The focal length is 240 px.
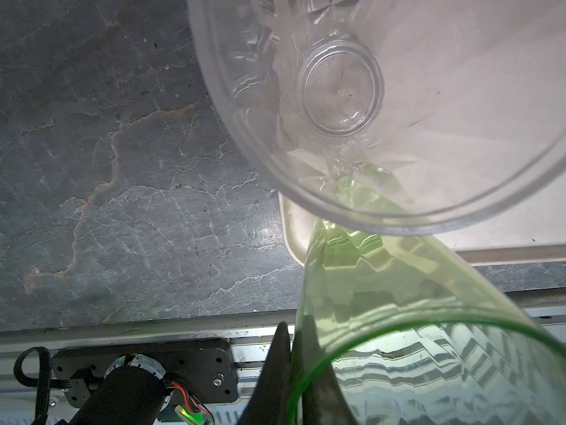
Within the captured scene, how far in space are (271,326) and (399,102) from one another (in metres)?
0.22

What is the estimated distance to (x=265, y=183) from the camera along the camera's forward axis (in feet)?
0.65

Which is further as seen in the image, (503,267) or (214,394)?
(214,394)

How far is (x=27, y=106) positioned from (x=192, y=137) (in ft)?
0.45

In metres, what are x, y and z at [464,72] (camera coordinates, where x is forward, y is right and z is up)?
(0.154, 0.127, 0.091)

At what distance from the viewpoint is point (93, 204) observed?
225 millimetres

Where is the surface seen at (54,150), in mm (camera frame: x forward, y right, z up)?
(214, -194, 50)

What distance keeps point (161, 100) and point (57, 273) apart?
20.0 centimetres

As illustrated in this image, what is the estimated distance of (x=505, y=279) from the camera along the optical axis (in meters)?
0.20

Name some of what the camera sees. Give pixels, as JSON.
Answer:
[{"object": "green glass", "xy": [399, 294]}]

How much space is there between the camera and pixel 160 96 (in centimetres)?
18.8

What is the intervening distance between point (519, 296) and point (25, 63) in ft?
1.48

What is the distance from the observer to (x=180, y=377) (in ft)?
0.87

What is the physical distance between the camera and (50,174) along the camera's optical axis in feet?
0.73

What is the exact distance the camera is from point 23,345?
0.29 metres

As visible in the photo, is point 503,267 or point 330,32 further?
point 503,267

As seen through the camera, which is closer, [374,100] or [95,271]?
[374,100]

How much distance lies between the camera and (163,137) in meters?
0.20
